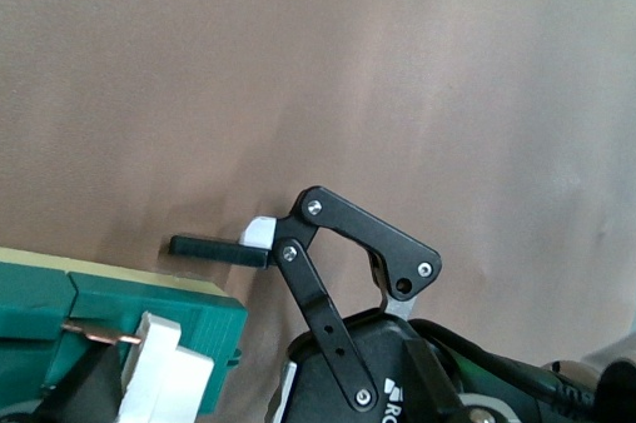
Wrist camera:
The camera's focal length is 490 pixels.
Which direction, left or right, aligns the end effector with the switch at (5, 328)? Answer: It's left for the switch at (5, 328).
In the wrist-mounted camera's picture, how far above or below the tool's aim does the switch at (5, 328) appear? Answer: Target offset 25mm up.
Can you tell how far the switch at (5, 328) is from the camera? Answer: I'd estimate 122mm.
